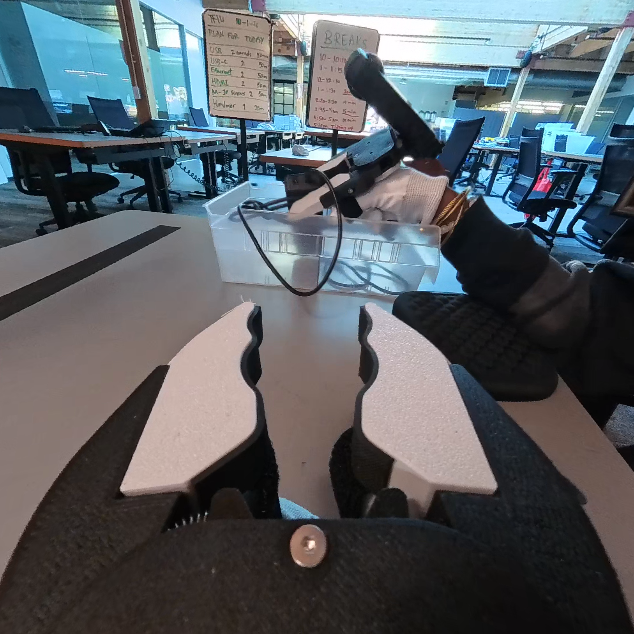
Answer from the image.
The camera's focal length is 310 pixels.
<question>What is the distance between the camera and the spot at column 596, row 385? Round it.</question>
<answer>32 cm</answer>
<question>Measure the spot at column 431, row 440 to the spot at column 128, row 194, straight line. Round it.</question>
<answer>434 cm</answer>
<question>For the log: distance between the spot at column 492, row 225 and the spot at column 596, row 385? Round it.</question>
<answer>19 cm</answer>
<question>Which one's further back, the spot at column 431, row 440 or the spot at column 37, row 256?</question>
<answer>the spot at column 37, row 256</answer>
